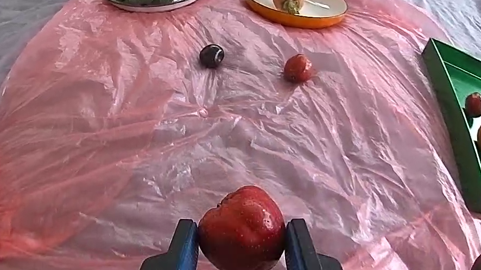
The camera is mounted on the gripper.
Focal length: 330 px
Q: Any idea how wide the red apple at (241,236) is? (Unit: centimeters)
A: 3.1 cm wide.
Q: Between the red apple at (241,236) and the pink plastic sheet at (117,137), which is further from where the shot was taken?
A: the pink plastic sheet
